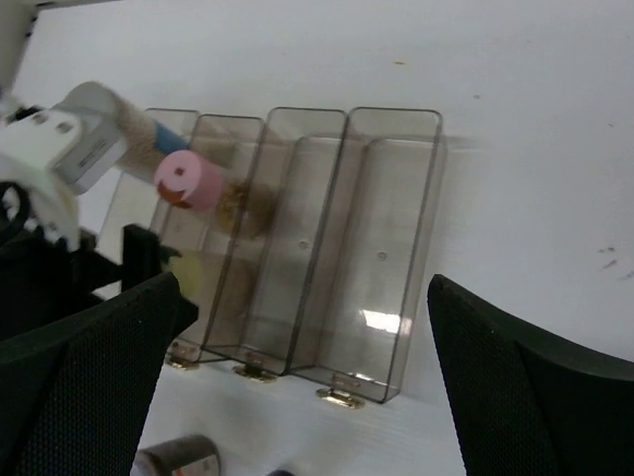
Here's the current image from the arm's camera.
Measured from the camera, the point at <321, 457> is 36.8 cm away.
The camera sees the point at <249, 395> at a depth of 40.5 cm.
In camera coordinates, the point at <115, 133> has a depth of 23.8 cm.
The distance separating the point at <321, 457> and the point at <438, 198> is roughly 24.7 cm.
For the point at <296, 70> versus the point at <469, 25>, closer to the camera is the point at <469, 25>.
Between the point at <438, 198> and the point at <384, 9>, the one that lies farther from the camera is the point at <384, 9>.
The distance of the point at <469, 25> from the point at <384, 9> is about 9.3 cm.
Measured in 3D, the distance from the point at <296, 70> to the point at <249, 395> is 34.2 cm.
